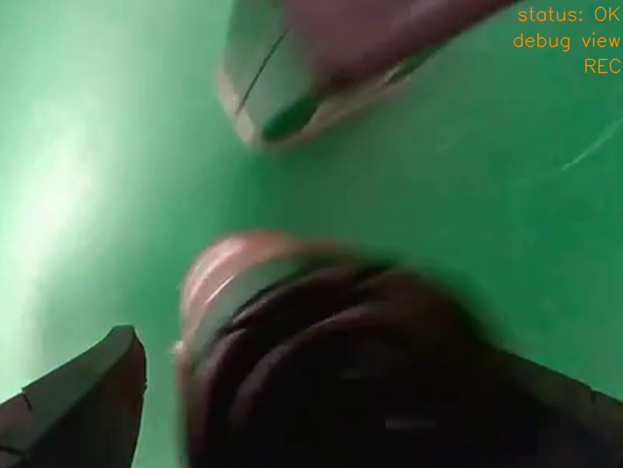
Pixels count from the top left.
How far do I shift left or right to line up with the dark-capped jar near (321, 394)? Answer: Looks like 2 mm to the right.
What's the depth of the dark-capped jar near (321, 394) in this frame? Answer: I'd say 75 mm.
